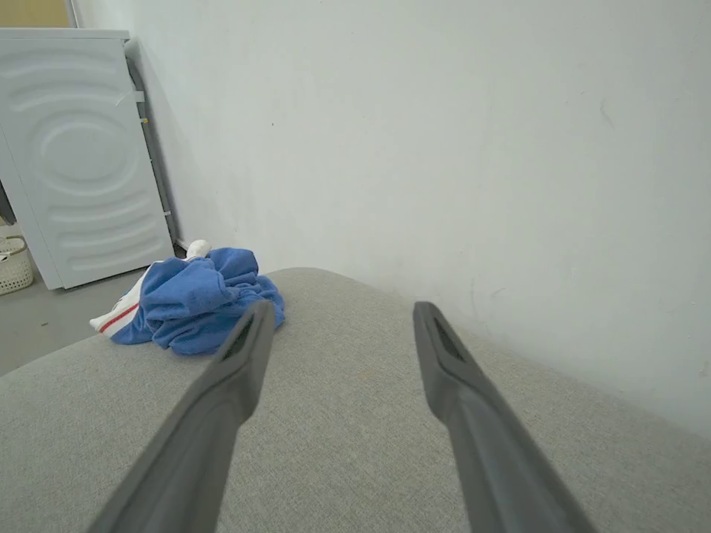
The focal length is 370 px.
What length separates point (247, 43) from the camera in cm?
76.8

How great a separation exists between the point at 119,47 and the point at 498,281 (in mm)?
1443

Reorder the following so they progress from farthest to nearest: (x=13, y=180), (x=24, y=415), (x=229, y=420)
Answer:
(x=13, y=180), (x=24, y=415), (x=229, y=420)

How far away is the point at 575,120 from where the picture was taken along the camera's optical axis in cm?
37.4

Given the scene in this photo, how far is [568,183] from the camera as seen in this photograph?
15.66 inches

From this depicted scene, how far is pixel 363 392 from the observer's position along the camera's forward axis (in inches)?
12.41

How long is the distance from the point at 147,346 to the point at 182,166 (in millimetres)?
1118

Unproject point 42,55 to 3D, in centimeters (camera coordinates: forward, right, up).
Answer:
(106.8, -98.2, 66.5)

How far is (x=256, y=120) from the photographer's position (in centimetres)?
83.7

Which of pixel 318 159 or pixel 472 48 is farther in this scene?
pixel 318 159

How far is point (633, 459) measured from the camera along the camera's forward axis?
0.261 meters

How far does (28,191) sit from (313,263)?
1088mm

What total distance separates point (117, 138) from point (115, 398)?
130.5 cm

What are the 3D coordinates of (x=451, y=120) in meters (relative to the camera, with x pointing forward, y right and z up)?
(0.478, 0.124, 0.191)

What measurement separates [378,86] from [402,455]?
0.499 meters

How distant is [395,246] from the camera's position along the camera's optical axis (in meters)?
0.632

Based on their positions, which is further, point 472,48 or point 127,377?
point 472,48

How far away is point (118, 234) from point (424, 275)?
1328mm

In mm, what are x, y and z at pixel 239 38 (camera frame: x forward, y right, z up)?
(788, -258, 504)

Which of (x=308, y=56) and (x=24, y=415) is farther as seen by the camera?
(x=308, y=56)

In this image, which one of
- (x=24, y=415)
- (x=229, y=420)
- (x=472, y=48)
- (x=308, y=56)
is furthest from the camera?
(x=308, y=56)

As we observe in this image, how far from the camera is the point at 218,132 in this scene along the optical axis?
1005 millimetres

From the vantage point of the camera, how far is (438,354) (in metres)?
0.087
